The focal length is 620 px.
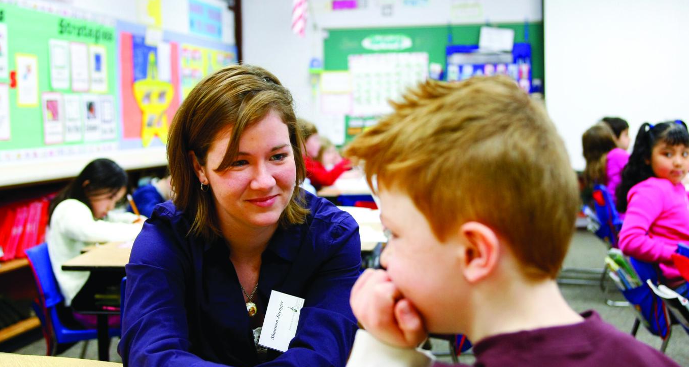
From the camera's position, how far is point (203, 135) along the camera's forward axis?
129 cm

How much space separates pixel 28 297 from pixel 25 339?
35cm

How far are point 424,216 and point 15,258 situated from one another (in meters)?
3.64

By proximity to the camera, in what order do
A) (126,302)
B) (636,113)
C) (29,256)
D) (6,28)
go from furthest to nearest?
1. (636,113)
2. (6,28)
3. (29,256)
4. (126,302)

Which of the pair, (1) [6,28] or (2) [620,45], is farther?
(2) [620,45]

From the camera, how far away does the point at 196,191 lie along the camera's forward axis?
4.60 feet

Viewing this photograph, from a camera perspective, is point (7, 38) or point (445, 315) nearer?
point (445, 315)

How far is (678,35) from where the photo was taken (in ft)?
20.7

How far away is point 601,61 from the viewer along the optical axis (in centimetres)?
646

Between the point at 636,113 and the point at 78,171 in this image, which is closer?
the point at 78,171

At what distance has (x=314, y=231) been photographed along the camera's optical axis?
1386mm

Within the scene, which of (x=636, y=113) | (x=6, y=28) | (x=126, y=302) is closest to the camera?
(x=126, y=302)

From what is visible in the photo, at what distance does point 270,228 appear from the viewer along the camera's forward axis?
1.39 meters

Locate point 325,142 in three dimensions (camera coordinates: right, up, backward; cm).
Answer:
(-19, 41, -614)

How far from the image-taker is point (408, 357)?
72cm

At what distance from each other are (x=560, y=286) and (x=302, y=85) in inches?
152

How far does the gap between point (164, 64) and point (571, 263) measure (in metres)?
4.01

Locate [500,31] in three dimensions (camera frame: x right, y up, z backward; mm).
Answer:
(1698, 1660, -6742)

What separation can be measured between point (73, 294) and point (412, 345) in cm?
231

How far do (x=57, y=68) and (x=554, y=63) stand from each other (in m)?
4.85

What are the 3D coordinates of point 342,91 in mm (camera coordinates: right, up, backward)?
(-27, 1078, -7212)

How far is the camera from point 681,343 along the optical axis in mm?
3527

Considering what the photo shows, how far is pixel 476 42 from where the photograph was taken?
683 cm
